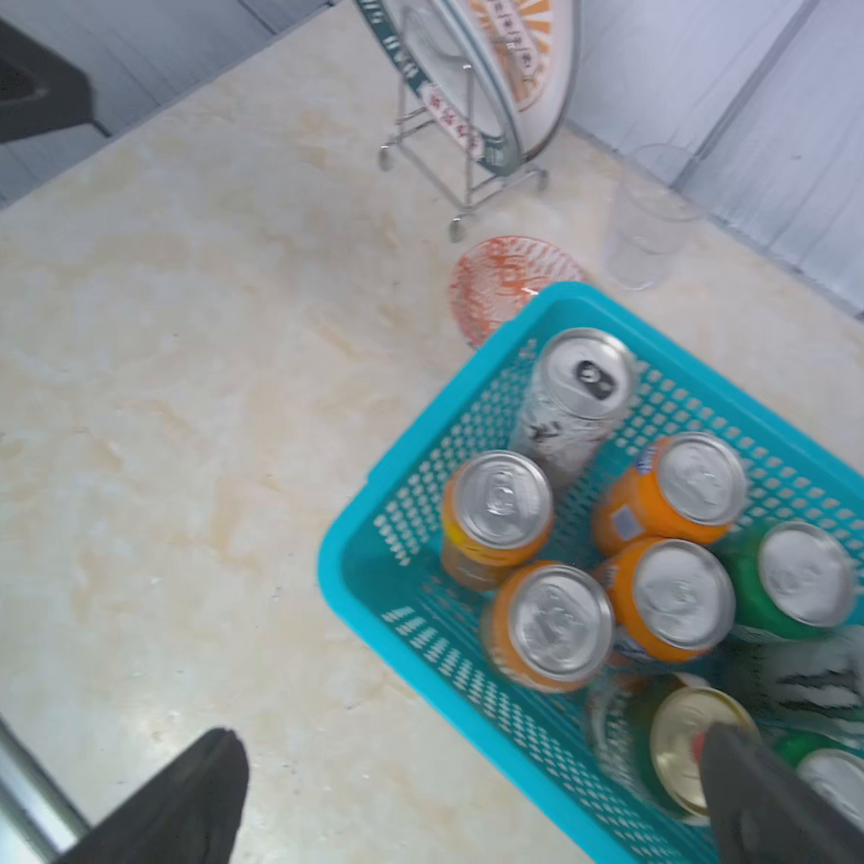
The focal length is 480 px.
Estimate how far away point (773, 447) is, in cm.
32.6
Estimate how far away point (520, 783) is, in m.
0.232
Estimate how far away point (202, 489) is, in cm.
37.5
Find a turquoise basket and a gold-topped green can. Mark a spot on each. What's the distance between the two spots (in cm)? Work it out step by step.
Turquoise basket: at (361, 523), depth ≈ 26.7 cm
Gold-topped green can: at (687, 738), depth ≈ 23.5 cm
Gap across the image ≈ 19.0 cm
Depth gap = 26.7 − 23.5 = 3.2 cm
Distance = √(gap across the image² + depth gap²) = √(19.0² + 3.2²) = 19.3 cm
